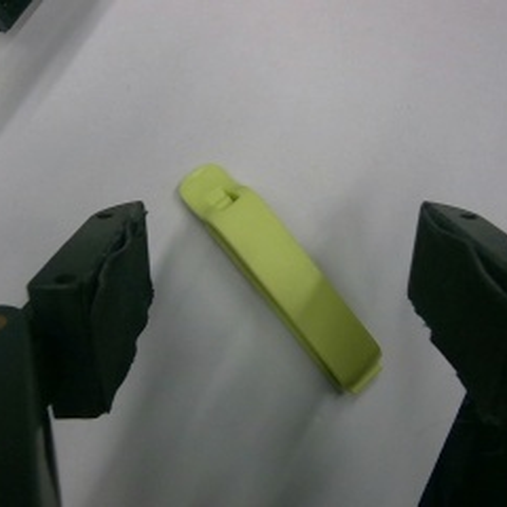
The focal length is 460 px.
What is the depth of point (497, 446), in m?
0.124
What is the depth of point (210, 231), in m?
0.114
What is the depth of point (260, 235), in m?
0.108
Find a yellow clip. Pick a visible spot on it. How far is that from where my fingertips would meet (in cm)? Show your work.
Where the fingertips would meet: pixel (292, 261), depth ≈ 11.2 cm
Yellow clip: pixel (252, 237), depth ≈ 10.7 cm
Ahead = object depth - fingertip depth = 10.7 - 11.2 = -0.5 cm
Right of the fingertips ≈ -1.0 cm
Down from the fingertips ≈ -0.6 cm
Straight-line distance = sqrt(ahead^2 + right^2 + down^2) = sqrt((-0.5)^2 + (-1.0)^2 + (-0.6)^2) = 1.3 cm
